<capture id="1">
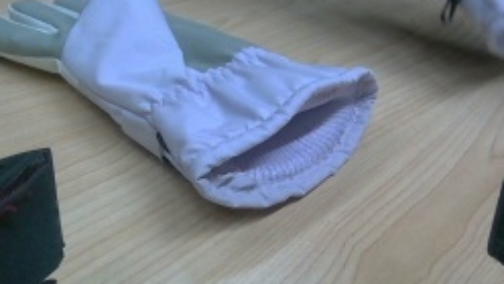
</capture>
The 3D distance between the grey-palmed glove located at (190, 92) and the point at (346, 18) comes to nine inches.
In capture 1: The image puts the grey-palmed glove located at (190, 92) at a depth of eight inches.
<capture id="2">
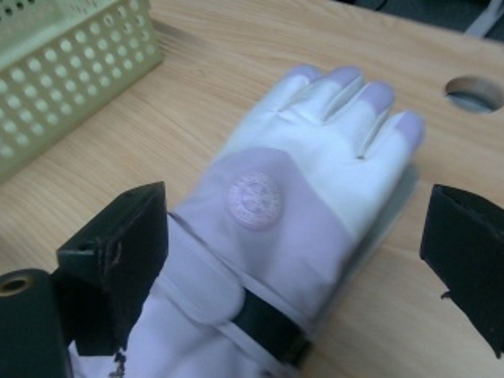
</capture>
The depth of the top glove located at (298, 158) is seven inches.
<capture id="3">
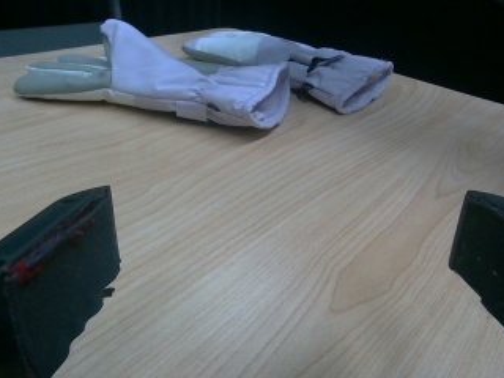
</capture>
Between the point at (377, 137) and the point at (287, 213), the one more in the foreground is the point at (287, 213).
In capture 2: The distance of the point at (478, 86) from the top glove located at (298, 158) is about nine inches.
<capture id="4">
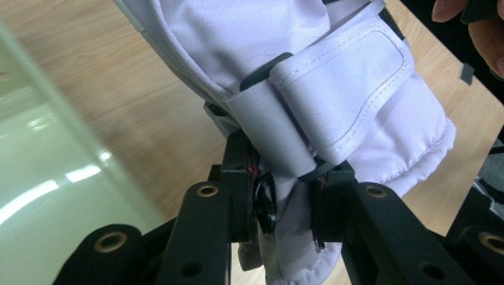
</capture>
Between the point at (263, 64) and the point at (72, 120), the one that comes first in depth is the point at (263, 64).
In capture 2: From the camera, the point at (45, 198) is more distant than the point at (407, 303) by three inches.
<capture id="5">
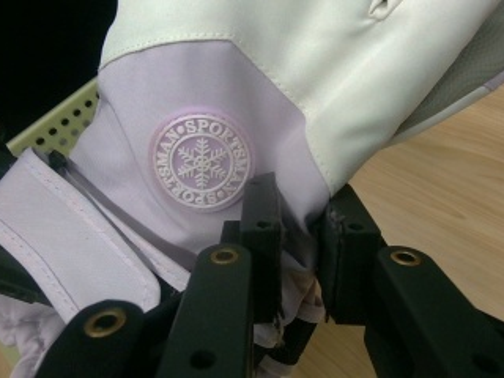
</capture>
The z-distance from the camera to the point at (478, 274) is ten inches.
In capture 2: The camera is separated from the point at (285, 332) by six inches.
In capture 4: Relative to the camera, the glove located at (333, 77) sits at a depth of three inches.
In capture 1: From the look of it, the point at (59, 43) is nine inches from the camera.
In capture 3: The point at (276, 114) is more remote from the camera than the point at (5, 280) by ten inches.
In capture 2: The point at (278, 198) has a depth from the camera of seven inches.
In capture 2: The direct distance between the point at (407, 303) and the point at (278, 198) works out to four inches.
